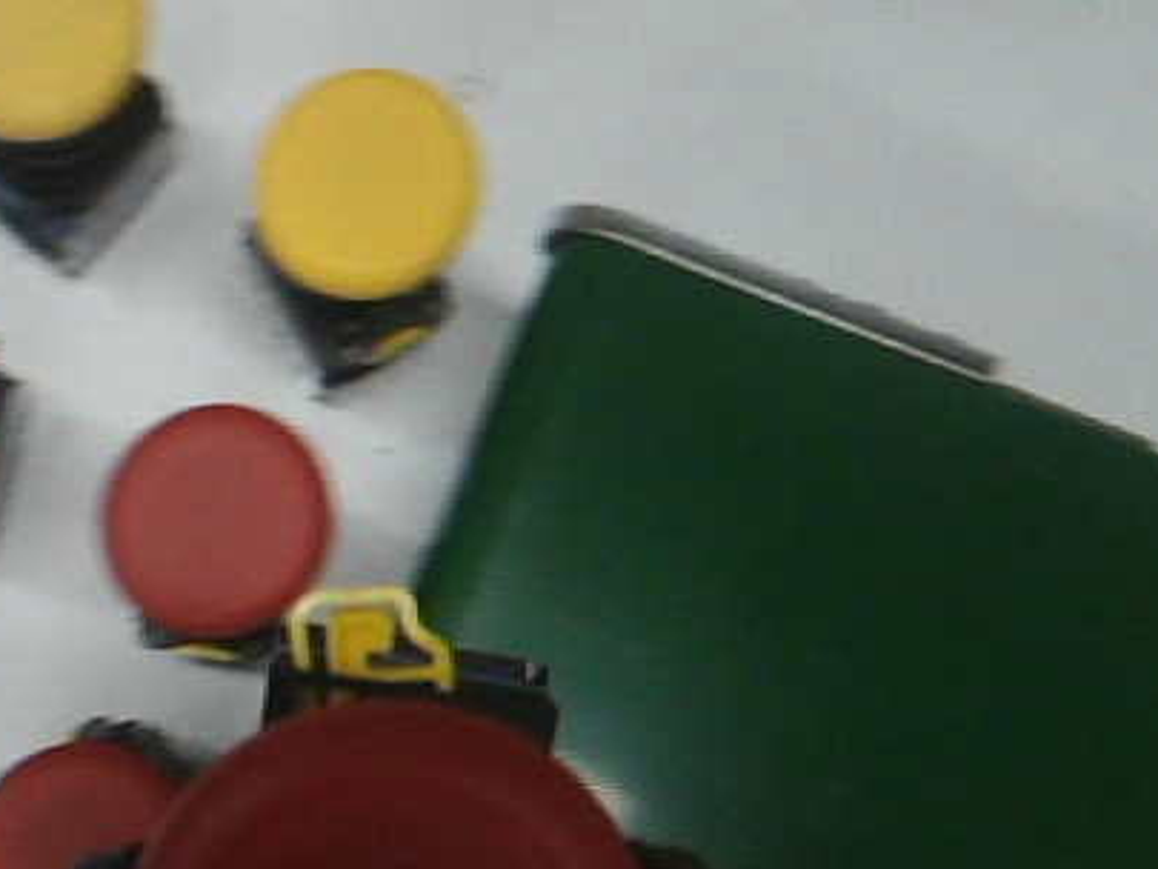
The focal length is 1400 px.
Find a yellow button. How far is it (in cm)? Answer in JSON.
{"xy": [367, 164], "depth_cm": 23.2}
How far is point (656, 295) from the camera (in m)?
0.24
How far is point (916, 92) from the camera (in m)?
0.32
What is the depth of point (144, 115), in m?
0.27
